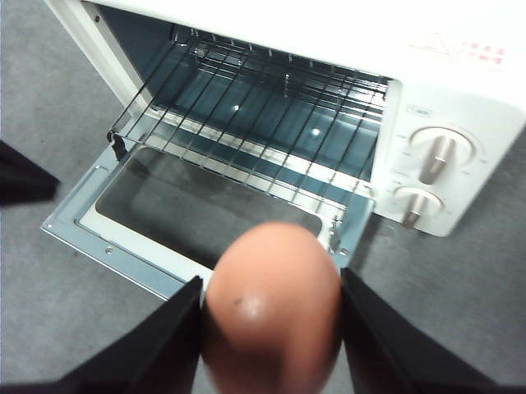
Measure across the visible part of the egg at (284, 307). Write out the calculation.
Real span ~ 3.7 cm
Edges: (204, 307), (339, 307)
Apparent span = 339 - 204 = 135 px
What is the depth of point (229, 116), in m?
0.436
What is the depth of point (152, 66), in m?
0.401
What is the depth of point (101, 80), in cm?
52.9
